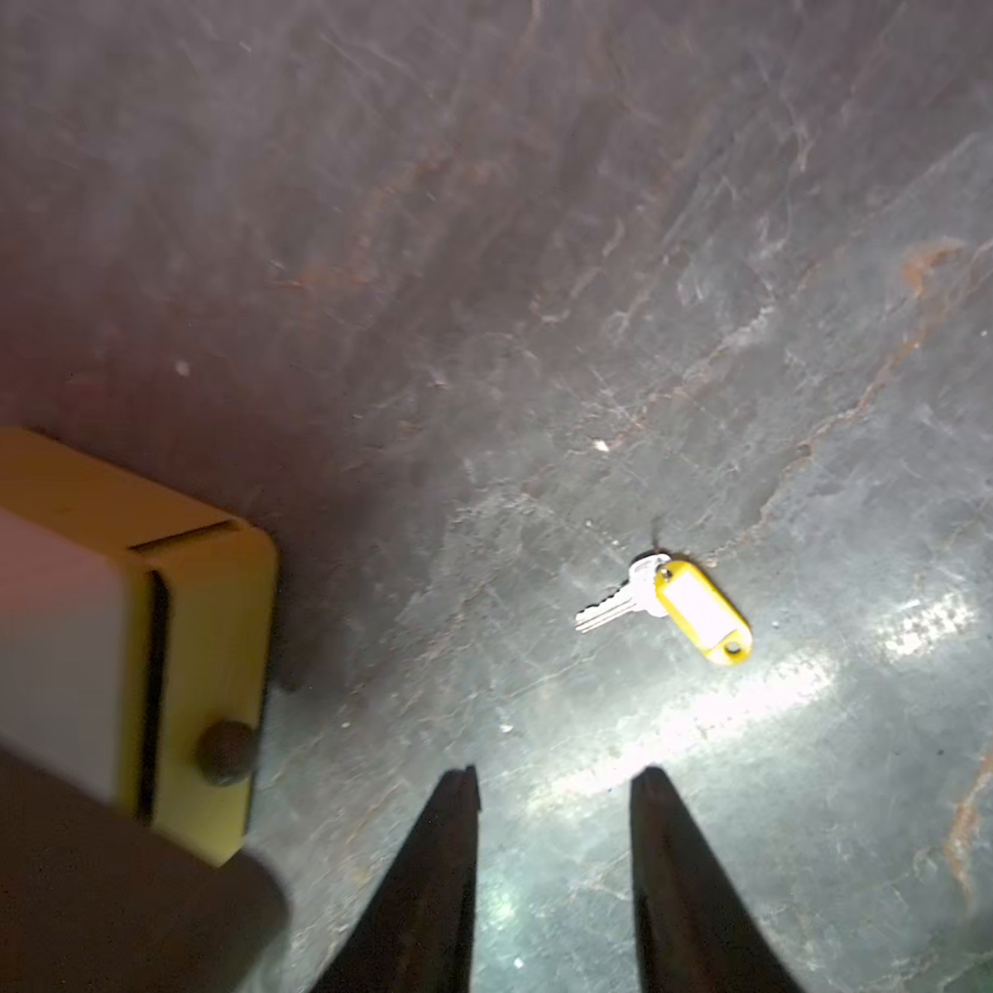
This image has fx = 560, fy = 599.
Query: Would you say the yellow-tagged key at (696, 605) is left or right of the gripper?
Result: Right.
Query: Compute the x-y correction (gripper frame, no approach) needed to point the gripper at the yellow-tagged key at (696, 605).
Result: Right by 6.2 centimetres; down by 5.8 centimetres.
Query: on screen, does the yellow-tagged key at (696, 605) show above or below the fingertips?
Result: Above.
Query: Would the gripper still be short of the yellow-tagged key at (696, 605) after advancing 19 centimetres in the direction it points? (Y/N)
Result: N.
